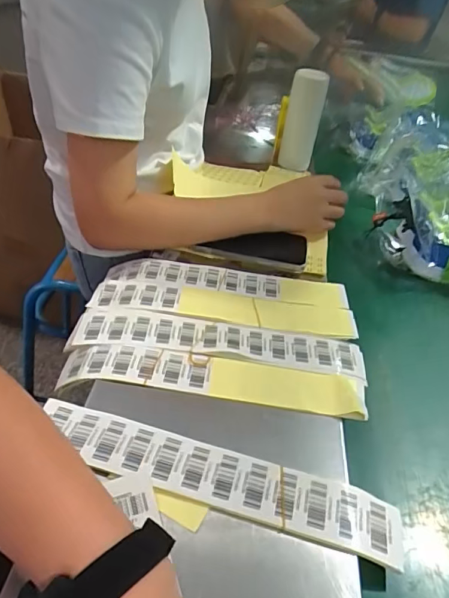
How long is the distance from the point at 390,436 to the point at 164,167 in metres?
0.486

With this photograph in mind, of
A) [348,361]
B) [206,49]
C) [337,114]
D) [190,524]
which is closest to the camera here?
[190,524]

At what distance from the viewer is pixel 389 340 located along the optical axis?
0.567 meters

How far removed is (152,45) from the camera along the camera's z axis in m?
0.501

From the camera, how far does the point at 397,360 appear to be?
0.542m

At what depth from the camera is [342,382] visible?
460 millimetres

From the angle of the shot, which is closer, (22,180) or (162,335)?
(162,335)

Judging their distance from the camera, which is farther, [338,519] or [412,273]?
[412,273]

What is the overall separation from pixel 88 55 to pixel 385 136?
2.181ft

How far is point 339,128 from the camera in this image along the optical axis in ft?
3.441

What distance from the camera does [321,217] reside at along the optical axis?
0.642m

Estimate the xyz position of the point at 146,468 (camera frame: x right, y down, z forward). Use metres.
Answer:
(-0.063, 0.138, 0.364)

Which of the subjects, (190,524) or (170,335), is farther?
(170,335)

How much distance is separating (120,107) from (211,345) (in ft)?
0.935

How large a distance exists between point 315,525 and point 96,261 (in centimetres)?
53.4

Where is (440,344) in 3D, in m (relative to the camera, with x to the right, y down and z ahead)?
(0.275, 0.058, 0.571)

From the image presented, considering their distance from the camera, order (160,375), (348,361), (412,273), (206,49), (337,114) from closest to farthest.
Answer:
(160,375) < (348,361) < (206,49) < (412,273) < (337,114)

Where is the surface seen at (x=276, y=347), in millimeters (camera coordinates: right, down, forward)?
(58, 53, 493)

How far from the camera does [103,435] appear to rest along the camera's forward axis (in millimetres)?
379

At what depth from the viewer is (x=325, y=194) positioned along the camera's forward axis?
0.637 metres

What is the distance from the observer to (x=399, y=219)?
0.717 metres

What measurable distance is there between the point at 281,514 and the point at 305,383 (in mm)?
141

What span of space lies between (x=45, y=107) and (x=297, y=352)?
43.2cm
